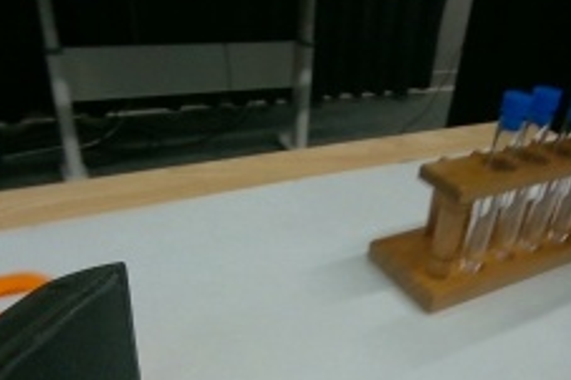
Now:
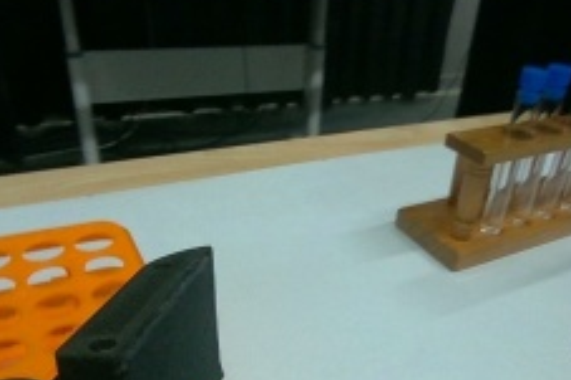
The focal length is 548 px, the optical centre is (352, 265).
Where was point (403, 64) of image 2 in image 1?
[395, 60]
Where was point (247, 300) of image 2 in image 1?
[197, 354]
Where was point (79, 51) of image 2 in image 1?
[58, 48]
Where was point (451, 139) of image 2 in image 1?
[425, 172]
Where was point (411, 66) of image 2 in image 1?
[402, 62]
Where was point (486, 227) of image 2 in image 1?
[466, 263]
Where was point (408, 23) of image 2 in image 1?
[400, 19]
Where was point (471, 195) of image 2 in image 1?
[448, 231]
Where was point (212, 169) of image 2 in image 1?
[176, 190]
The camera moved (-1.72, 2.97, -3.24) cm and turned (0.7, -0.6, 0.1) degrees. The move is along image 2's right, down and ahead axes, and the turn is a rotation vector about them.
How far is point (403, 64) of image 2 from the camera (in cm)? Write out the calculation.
Match in image 1: (395, 60)
Lens distortion: small
Corrected for the turn = (395, 60) rotated by (-0.7, 0.6, -0.1) degrees = (400, 67)
Shift in x = 400 - 403 = -3 px, too small to triangulate
Depth by eye ≈ 260.8 cm
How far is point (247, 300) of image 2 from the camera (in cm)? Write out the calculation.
Match in image 1: (197, 354)
Lens distortion: small
Corrected for the turn = (197, 354) rotated by (-0.7, 0.6, -0.1) degrees = (203, 361)
Shift in y = 361 - 300 = 61 px
Pixels from centre = 361 - 265 = 96 px
Depth = (focal length * move down - pixels from centre * move ahead) / shift = (548 * 2.97 - 96 * (-3.24)) / 61 = (1627.56 - (-311.04)) / 61 = 1938.6 / 61 = 31.8 cm
